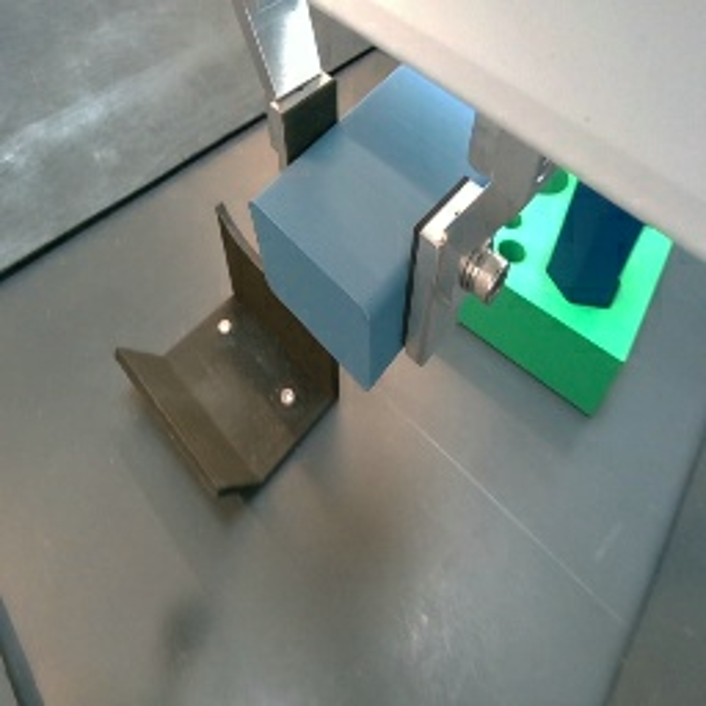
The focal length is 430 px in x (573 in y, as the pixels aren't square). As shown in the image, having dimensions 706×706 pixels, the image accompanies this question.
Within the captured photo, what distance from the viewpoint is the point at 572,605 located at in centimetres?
25.1

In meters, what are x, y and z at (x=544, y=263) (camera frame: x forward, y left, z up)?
(0.323, -0.151, 0.051)

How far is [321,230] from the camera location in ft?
0.405

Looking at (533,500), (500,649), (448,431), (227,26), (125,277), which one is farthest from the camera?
(227,26)

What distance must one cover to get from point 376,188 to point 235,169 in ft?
1.263

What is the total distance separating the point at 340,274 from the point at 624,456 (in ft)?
0.911

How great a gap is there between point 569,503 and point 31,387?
1.306ft

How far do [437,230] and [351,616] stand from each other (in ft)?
0.655

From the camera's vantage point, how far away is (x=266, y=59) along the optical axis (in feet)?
0.420

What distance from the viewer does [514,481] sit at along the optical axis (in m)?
0.291

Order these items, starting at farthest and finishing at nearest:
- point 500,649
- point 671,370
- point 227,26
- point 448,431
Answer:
point 227,26 > point 671,370 > point 448,431 > point 500,649

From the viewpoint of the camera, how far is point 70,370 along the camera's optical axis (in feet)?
1.111

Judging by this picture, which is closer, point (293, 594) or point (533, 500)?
point (293, 594)

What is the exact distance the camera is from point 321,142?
0.457 ft

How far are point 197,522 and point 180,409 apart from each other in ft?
0.188

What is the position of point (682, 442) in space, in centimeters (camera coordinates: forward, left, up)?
(30.4, -24.1, -4.8)

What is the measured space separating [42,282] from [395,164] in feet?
1.268

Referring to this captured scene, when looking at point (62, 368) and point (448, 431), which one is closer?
point (448, 431)

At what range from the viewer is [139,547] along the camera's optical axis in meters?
0.270

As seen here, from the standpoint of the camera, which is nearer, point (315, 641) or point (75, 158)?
point (315, 641)

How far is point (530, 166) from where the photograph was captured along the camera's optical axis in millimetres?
92

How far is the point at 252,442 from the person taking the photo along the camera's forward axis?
0.981 ft

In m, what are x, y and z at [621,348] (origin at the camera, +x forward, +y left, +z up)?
(0.282, -0.183, 0.002)
